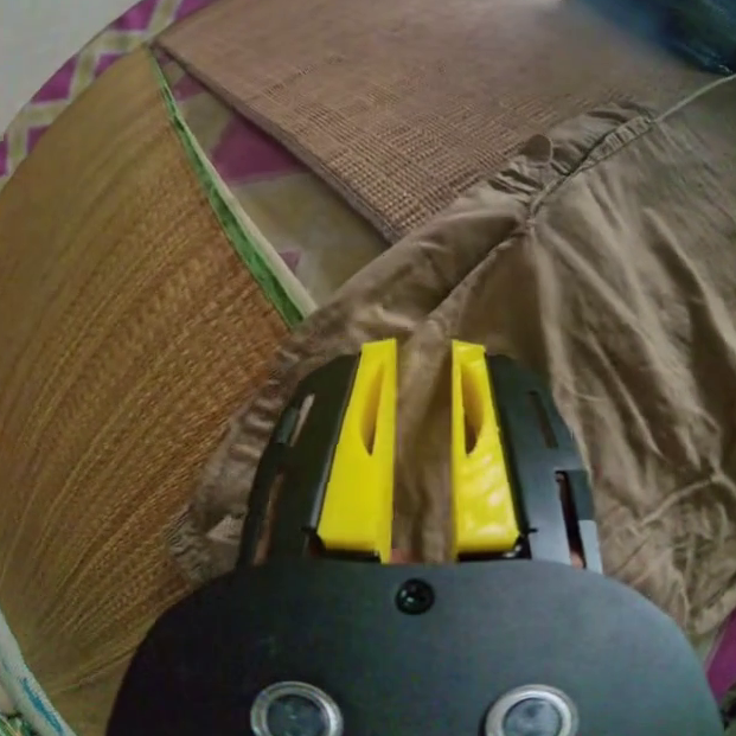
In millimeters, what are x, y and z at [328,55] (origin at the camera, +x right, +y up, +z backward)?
(-99, 551, -432)

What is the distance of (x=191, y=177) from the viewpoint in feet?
1.36

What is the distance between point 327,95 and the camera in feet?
1.30

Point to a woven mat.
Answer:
(409,58)

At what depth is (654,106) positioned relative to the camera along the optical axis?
0.26 metres

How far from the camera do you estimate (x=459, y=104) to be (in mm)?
334

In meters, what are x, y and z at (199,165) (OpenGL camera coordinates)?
(-0.268, 0.293, -0.417)

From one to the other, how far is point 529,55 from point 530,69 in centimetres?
5.6

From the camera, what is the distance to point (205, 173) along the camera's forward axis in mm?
406

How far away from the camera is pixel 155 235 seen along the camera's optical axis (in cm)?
40.1

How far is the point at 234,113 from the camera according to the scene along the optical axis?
0.44m

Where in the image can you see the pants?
(634, 283)

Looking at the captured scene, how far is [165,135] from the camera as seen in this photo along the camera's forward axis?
1.553 feet
